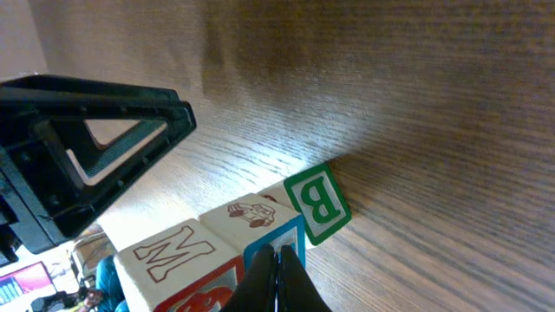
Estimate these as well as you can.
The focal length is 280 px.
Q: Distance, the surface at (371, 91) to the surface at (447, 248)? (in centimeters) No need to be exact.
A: 6 cm
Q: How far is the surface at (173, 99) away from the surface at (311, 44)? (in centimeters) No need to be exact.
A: 7 cm
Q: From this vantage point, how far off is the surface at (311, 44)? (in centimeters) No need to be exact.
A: 12 cm
